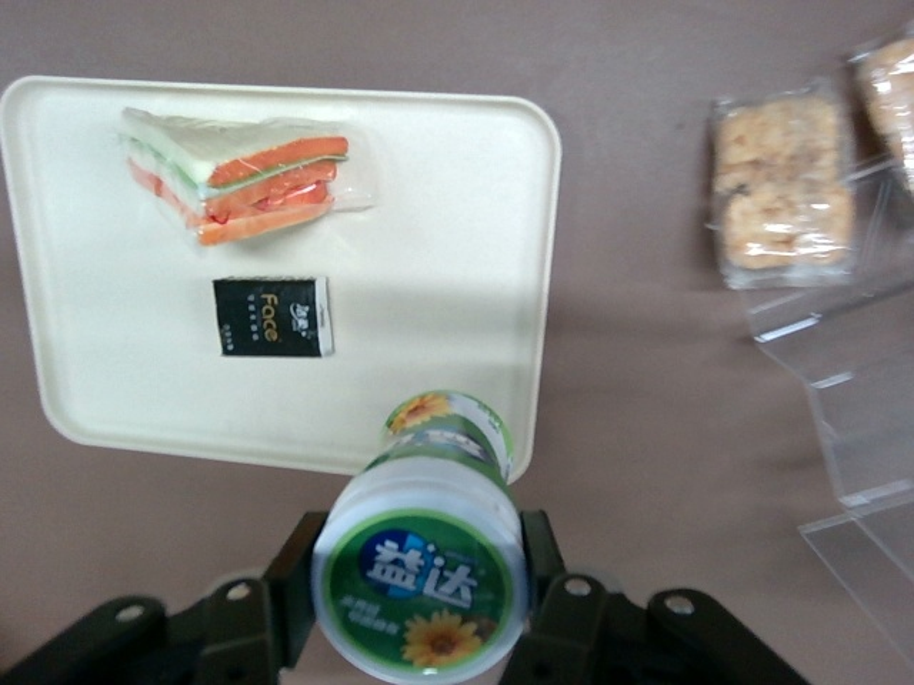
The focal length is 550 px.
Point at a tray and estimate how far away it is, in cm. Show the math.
Pixel: (436, 271)
Edges: (22, 267), (547, 290)
Span in the image = sqrt((547 - 22)**2 + (290 - 267)**2) = 526 px
True span ~ 38.8 cm
Distance from the camera = focal length * true span / span in the image = 550 * 38.8 / 526 = 40.6 cm
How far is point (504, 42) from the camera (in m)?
0.34
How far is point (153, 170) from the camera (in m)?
0.32
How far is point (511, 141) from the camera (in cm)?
34.9
